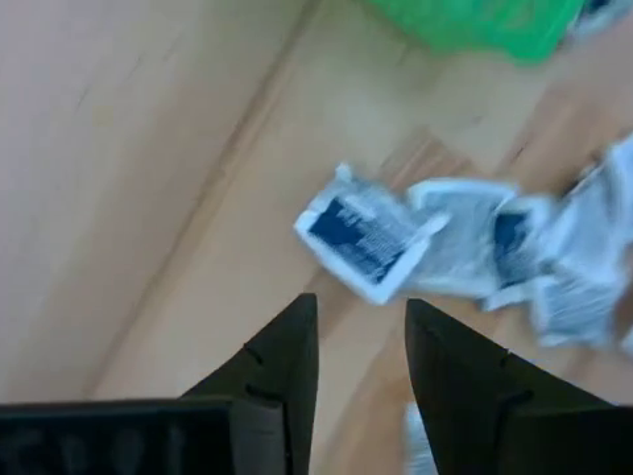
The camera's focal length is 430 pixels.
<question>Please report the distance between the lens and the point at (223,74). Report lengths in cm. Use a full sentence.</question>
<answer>From the viewpoint of this photo, the point at (223,74) is 16.2 cm away.</answer>
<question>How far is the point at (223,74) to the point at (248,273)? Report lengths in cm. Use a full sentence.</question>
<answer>The point at (223,74) and the point at (248,273) sit about 7.9 cm from each other.</answer>
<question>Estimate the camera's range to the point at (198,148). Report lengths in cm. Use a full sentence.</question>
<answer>In camera coordinates, the point at (198,148) has a depth of 16.6 cm.</answer>
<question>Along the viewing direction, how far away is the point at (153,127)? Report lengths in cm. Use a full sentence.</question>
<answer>The point at (153,127) sits 16.3 cm from the camera.</answer>
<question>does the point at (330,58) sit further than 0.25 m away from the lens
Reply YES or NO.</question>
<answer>NO</answer>
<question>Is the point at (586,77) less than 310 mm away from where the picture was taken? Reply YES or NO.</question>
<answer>YES</answer>
